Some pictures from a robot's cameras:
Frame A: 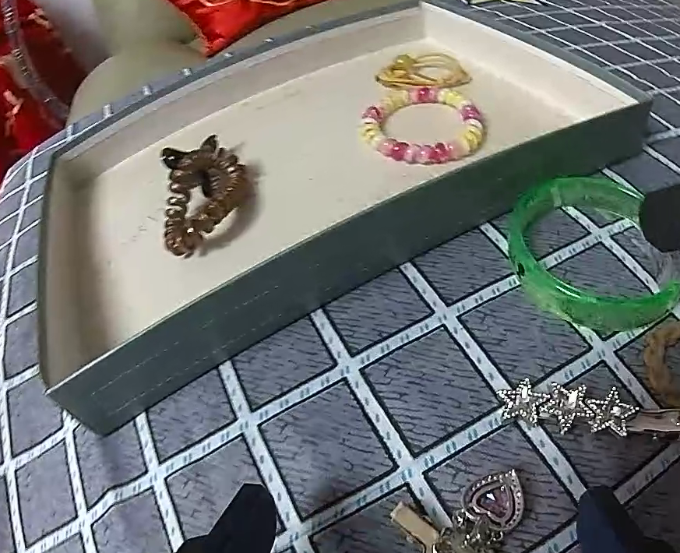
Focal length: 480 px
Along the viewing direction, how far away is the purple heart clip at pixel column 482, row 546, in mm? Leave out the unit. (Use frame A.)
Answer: 111
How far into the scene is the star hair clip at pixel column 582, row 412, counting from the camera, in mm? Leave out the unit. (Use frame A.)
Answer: 125
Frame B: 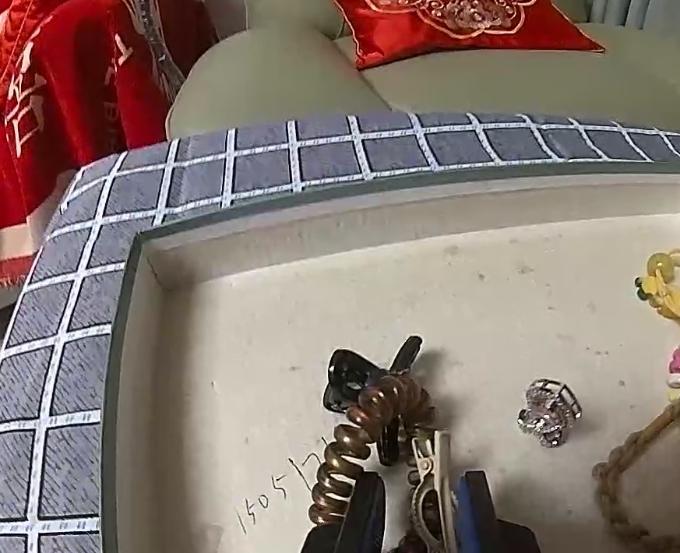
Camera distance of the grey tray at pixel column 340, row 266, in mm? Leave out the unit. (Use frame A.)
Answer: 172
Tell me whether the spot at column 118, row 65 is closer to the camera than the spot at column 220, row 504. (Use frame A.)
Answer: Nope
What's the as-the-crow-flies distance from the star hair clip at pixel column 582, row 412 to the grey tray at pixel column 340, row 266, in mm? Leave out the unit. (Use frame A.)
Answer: 96
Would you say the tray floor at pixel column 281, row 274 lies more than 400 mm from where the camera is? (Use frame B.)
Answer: Nope
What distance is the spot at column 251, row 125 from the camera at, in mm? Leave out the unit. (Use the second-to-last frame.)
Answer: 286
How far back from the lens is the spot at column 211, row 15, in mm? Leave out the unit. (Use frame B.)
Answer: 1244
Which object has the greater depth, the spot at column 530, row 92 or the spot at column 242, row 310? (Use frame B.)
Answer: spot at column 530, row 92
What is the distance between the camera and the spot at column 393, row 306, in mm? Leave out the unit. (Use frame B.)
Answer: 188
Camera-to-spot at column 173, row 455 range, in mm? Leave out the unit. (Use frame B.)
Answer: 149
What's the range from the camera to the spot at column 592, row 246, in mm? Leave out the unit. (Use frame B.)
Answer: 207
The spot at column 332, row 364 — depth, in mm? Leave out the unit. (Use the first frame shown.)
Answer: 164
